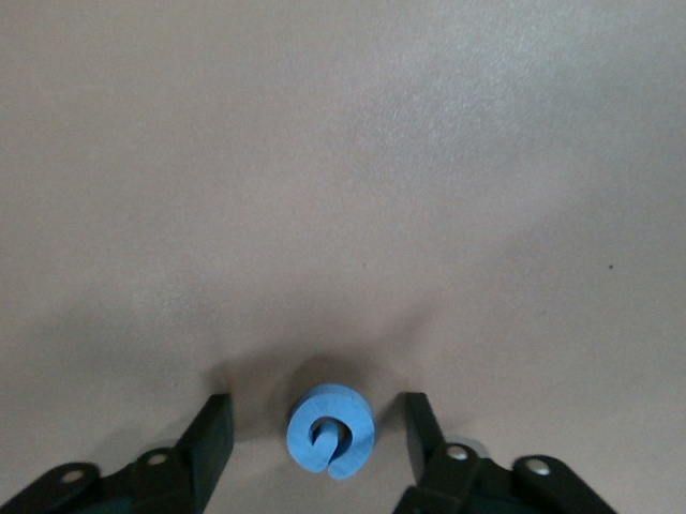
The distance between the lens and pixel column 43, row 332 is 15 centimetres.
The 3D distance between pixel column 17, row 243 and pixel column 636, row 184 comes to 23 centimetres.
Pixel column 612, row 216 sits 15 centimetres from the camera.
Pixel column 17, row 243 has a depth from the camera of 15 centimetres.
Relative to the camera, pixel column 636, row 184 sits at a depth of 15 centimetres.
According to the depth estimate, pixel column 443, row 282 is 15 centimetres from the camera.
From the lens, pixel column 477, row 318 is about 15 centimetres away.
